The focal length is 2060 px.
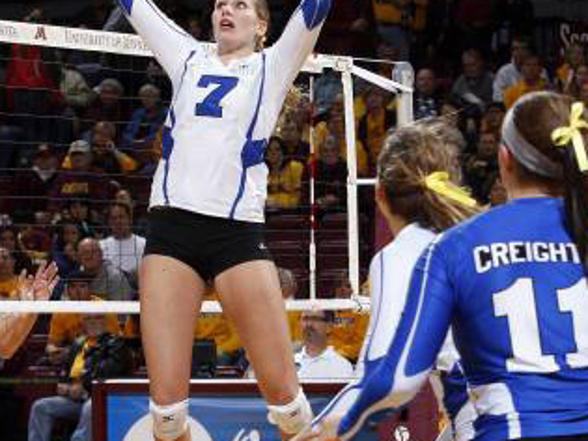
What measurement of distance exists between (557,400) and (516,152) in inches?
24.6

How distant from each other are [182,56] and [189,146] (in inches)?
16.0

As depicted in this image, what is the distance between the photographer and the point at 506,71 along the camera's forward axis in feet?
63.8

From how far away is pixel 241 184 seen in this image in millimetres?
7728

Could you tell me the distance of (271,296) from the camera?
7744 millimetres

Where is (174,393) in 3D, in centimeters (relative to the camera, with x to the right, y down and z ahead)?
(-45, 65, 778)

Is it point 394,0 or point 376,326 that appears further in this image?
point 394,0

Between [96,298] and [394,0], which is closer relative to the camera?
[96,298]

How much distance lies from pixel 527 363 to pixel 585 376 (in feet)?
0.43

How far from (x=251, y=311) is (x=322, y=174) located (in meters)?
9.94

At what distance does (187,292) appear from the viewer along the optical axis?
771 cm

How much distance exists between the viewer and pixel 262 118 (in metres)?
7.74

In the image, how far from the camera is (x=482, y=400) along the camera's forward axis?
465 centimetres

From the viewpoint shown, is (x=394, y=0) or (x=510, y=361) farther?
(x=394, y=0)

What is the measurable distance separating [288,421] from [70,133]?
10.9m

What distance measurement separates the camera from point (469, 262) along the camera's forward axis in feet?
15.2

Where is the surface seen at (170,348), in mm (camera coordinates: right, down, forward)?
(-461, 478, 7708)

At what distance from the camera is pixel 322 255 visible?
15382 millimetres

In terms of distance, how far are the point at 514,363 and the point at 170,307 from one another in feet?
10.6

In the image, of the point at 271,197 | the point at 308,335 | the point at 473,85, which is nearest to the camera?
the point at 308,335

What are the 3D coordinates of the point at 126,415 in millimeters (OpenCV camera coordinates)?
(-1135, 1318, 13901)

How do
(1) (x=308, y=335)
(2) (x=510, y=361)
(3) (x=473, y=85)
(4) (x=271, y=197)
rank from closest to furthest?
(2) (x=510, y=361) → (1) (x=308, y=335) → (4) (x=271, y=197) → (3) (x=473, y=85)

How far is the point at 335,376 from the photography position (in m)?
13.8
